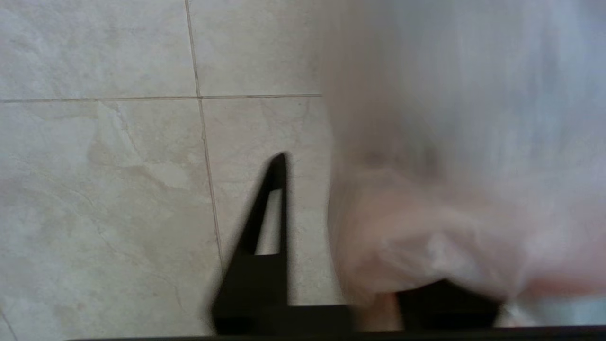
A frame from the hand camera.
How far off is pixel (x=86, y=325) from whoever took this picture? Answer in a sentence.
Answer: Its depth is about 429 mm.
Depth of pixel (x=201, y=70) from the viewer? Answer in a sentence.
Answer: The depth is 306 mm.
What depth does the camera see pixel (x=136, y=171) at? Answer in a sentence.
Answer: The camera is 345 mm from pixel (x=136, y=171).
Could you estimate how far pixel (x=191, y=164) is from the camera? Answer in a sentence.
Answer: It's about 345 mm away.
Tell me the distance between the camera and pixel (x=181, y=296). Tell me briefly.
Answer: Estimated at 422 mm.
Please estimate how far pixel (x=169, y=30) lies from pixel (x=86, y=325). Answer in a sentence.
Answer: They're about 415 mm apart.
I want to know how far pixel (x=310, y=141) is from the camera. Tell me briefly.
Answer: 343 mm or so.
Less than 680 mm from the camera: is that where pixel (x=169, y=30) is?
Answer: yes
